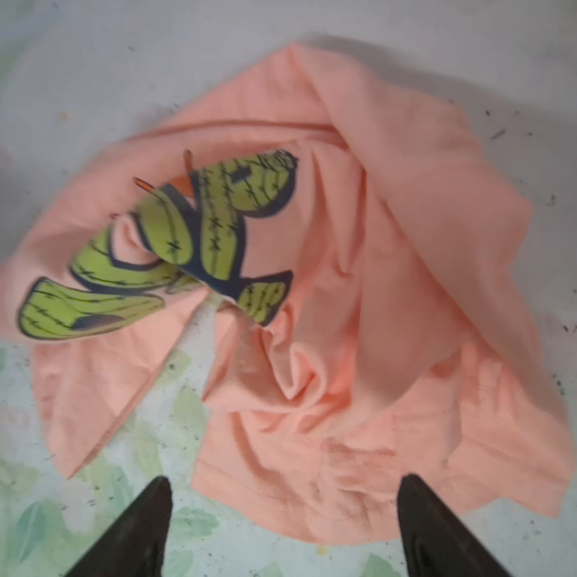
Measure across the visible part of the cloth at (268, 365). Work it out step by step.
True size ≈ 27.3 cm
Endpoints: (217, 88), (300, 538)
Size in the image = √((300 - 217)² + (538 - 88)²) = 458 px
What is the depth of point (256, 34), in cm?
22.2
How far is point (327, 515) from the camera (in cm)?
21.1
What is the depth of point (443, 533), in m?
0.069
